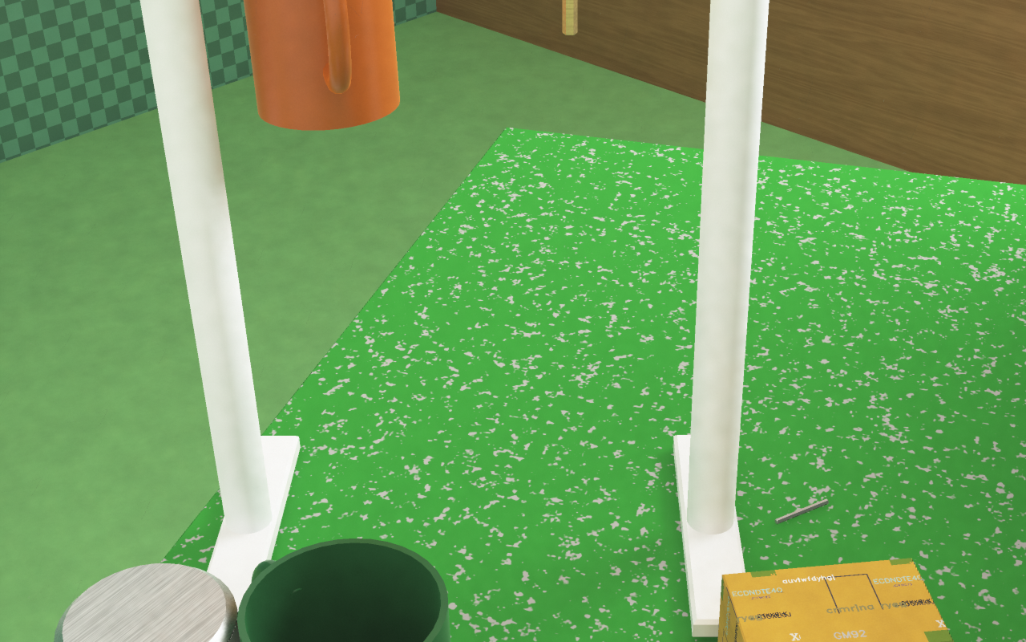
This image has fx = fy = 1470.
Who is nearer to the camera, the surface at (445, 172) or the surface at (719, 144)? the surface at (719, 144)
What's the camera depth reading for the surface at (230, 583)? 0.763 metres
Is the surface at (620, 129) less than 6 metres away from where the picture was taken? (Y/N) Y
Can you tell how far the surface at (225, 604) is from the camera? 0.606 metres
What depth does the camera see the surface at (849, 574) at? 0.703 metres
depth of the surface at (450, 280) 1.053 metres
Work out how far the surface at (450, 280) is from the surface at (849, 574). 0.433 metres
